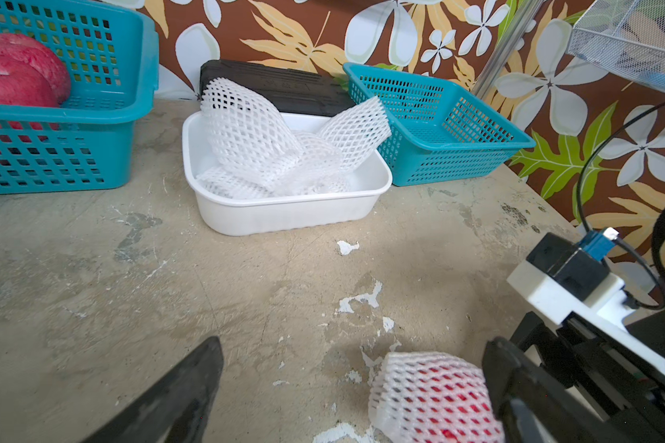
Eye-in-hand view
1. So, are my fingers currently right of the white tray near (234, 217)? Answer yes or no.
Yes
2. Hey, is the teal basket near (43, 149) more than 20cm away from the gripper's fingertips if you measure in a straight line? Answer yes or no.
Yes
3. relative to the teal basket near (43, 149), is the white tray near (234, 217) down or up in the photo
Down
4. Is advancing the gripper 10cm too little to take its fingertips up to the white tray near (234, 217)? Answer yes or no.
Yes
